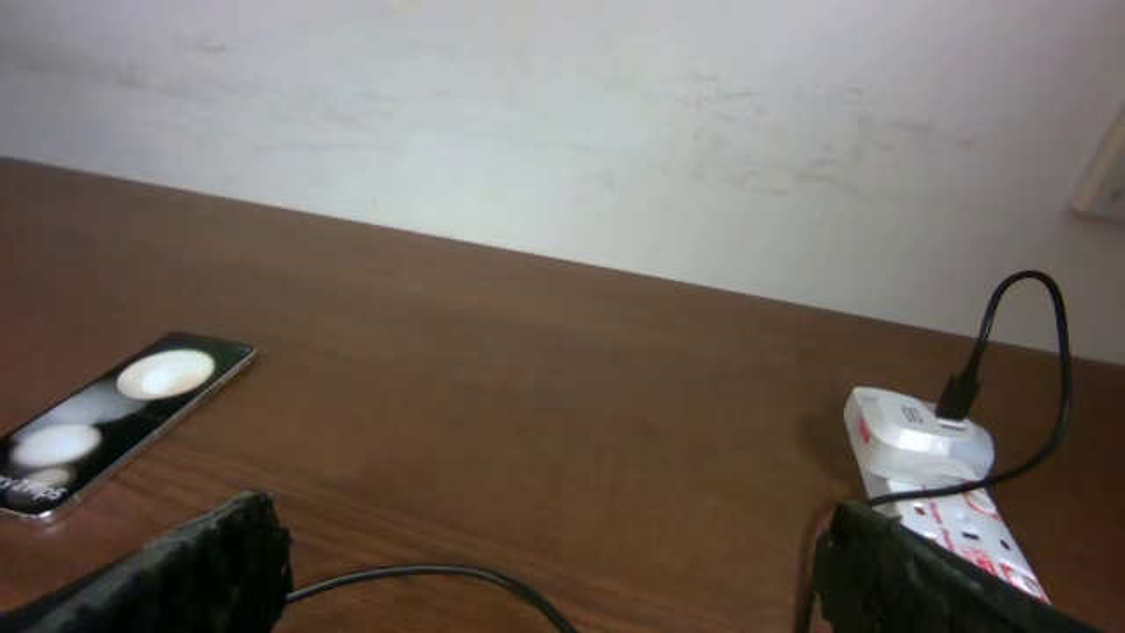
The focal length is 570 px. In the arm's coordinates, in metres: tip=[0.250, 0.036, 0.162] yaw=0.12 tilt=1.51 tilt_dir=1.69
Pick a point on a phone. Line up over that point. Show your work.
Phone: at (67, 449)
Where the gripper would land: below the image
Offset right in the image ≈ -0.262 m
Offset up in the image ≈ 0.174 m
Image right, in the arm's axes = (cos(yaw), sin(yaw)) = (cos(0.12), sin(0.12)) = (0.993, 0.120)
Image up, in the arm's axes = (-sin(yaw), cos(yaw)) = (-0.120, 0.993)
Move = offset right · image right + offset up · image up = -0.262 · (0.993, 0.120) + 0.174 · (-0.120, 0.993) = (-0.281, 0.141) m
Goal = tip + move = (0.250, 0.036) + (-0.281, 0.141) = (-0.031, 0.177) m
Length of the move = √((-0.281)² + 0.141²) = 0.314 m
Lined up before the move (within 0.02 m)? 0.314 ≥ 0.02, so no
